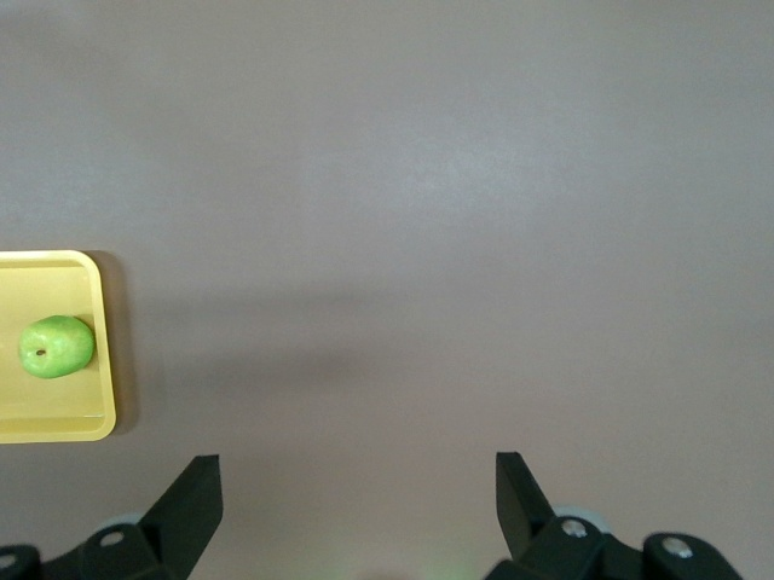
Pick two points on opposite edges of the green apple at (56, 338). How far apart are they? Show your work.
True span: about 7.7 cm
Edge pixels: (56, 315), (56, 376)
Span in pixels = 376 - 315 = 61 px
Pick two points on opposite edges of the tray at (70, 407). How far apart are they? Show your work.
True span: about 26.6 cm
Edge pixels: (58, 250), (58, 440)
Span in pixels = 440 - 250 = 190 px
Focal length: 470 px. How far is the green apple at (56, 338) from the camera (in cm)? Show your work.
Depth = focal length * true span / span in pixels = 470 * 7.7 / 61 = 59.3 cm
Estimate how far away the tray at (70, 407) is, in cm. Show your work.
Depth = focal length * true span / span in pixels = 470 * 26.6 / 190 = 65.8 cm
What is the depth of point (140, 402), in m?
0.664
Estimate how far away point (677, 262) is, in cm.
63.3
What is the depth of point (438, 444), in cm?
67.2
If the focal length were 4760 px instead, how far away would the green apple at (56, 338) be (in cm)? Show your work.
Depth = focal length * true span / span in pixels = 4760 * 7.7 / 61 = 600.9 cm
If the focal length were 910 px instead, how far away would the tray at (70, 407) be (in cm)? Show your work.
Depth = focal length * true span / span in pixels = 910 * 26.6 / 190 = 127.4 cm
